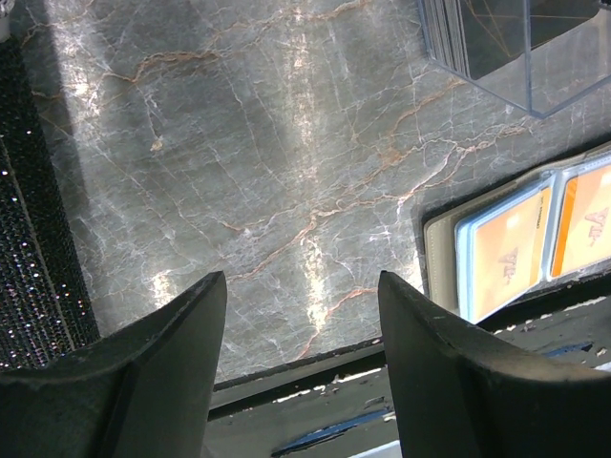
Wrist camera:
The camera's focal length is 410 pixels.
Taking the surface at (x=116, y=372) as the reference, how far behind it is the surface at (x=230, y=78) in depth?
3.6 in

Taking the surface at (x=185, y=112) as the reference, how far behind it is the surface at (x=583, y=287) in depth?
6.8 in

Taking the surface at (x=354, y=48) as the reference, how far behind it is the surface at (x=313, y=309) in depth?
3.2 in

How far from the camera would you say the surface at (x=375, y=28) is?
6.4 in

